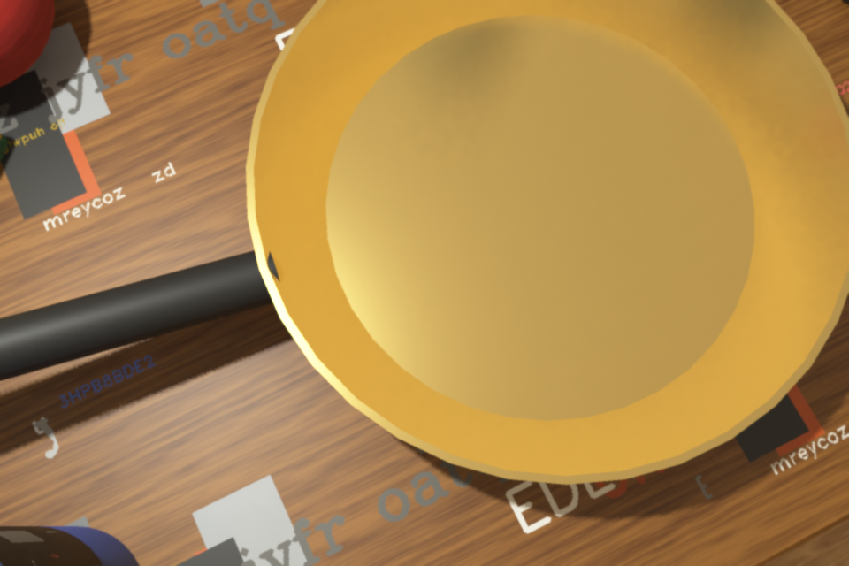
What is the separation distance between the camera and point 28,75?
16.03 inches

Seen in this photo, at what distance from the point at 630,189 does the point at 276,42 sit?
17.4 centimetres

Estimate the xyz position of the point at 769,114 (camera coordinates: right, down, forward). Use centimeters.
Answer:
(14.7, -7.2, 38.3)

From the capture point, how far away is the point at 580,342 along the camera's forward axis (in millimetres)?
373

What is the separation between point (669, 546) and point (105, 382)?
238 millimetres

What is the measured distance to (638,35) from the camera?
0.409 meters

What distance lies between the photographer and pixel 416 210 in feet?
1.273

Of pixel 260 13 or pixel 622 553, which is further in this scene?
pixel 260 13

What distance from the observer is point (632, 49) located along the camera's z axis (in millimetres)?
409

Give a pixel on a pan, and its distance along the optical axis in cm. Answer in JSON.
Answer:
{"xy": [528, 227], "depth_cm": 38.6}

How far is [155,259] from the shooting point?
1.264ft

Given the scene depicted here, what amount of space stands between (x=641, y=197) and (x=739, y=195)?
1.69 inches

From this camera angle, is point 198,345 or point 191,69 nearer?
point 198,345

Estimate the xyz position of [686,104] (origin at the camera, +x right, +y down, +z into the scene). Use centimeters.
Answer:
(11.8, -8.0, 40.2)

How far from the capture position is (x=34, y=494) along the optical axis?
35.9 cm

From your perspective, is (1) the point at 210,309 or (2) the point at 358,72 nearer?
(1) the point at 210,309

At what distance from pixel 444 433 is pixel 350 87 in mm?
159

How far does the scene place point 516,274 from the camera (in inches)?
14.99
